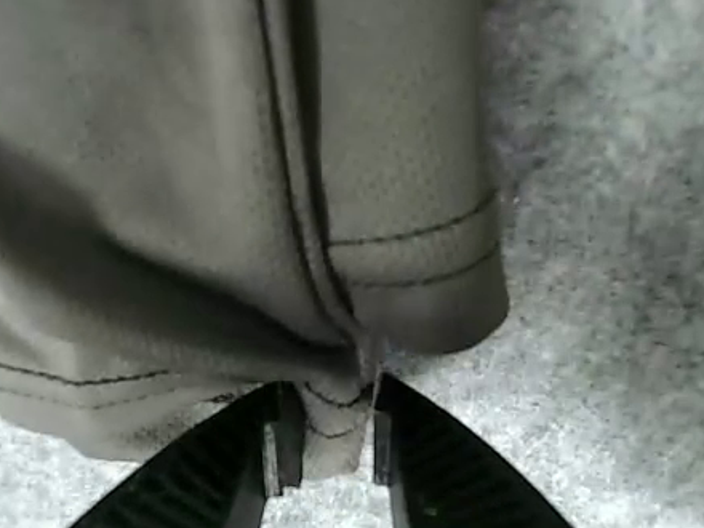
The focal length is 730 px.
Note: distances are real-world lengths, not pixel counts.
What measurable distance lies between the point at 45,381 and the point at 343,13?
78 millimetres

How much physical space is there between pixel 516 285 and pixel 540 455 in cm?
3.5

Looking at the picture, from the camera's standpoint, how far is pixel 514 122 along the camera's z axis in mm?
113

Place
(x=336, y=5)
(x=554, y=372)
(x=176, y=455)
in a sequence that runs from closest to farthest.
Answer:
(x=336, y=5)
(x=176, y=455)
(x=554, y=372)

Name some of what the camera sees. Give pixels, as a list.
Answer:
- olive shirt [157,116]

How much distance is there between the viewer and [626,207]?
114 mm

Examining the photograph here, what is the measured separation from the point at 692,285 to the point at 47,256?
0.099m

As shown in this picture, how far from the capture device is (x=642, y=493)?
0.133 metres

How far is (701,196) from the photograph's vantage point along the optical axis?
0.111 metres

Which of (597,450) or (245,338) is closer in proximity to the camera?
(245,338)

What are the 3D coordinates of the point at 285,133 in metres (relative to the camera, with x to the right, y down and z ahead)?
(-0.008, -0.016, 0.091)

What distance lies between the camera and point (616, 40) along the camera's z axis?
10.6 cm

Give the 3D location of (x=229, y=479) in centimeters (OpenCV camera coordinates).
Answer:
(-1.7, 3.0, 10.1)

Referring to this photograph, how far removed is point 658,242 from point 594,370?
0.025m

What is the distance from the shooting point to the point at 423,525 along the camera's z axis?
91 mm

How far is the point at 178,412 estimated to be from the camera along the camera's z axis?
125 millimetres

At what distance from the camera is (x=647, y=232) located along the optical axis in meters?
0.115

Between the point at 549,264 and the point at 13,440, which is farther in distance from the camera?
the point at 13,440
